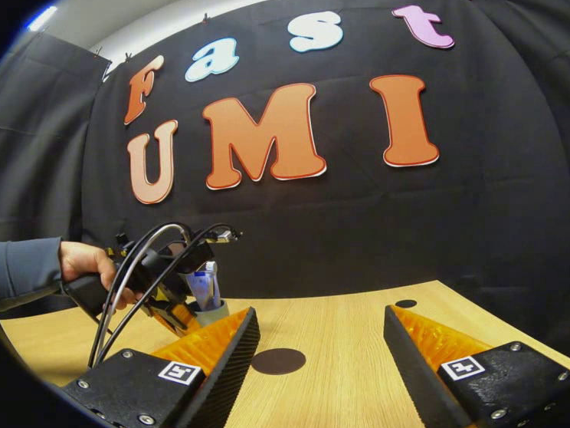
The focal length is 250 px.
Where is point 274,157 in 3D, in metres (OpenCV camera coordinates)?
(-0.030, -0.172, 0.646)

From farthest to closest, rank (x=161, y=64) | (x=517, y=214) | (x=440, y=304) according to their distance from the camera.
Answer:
(x=161, y=64) > (x=517, y=214) > (x=440, y=304)

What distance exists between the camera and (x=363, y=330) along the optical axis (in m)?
0.388

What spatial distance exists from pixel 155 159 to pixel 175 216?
258mm

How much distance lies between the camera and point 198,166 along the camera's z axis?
73.1 centimetres

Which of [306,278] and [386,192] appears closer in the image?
[386,192]

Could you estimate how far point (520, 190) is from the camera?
0.442 m

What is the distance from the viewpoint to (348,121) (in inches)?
22.74

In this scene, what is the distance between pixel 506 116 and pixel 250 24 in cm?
94.4

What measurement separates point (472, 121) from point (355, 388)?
2.366 feet

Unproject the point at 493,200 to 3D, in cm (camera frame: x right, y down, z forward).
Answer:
(55.5, -3.5, 47.9)

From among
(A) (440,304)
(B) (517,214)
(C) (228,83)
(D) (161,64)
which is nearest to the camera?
(A) (440,304)

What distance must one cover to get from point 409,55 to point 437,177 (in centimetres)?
42.3

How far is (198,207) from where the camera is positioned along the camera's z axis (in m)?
0.750

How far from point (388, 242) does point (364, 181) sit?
192 mm

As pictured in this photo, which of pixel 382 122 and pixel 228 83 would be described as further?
pixel 228 83

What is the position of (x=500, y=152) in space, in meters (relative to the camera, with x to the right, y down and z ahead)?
(0.580, -0.188, 0.451)

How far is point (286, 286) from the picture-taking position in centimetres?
68.8

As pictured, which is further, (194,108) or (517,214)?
(194,108)

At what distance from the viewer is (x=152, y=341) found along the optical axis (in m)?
0.382

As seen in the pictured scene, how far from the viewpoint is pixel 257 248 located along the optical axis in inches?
27.57

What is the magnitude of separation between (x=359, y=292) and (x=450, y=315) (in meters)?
0.300

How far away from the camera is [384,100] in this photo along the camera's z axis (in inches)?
21.35
